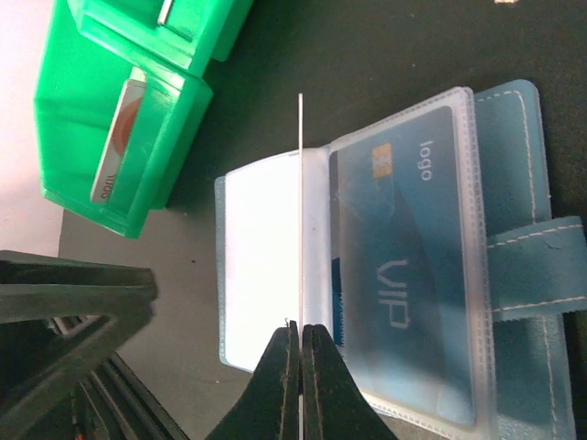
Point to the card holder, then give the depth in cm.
[511, 128], 10.7 centimetres
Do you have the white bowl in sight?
No
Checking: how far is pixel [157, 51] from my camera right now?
Around 20.5 centimetres
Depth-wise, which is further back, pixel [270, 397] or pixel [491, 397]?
Pixel [491, 397]
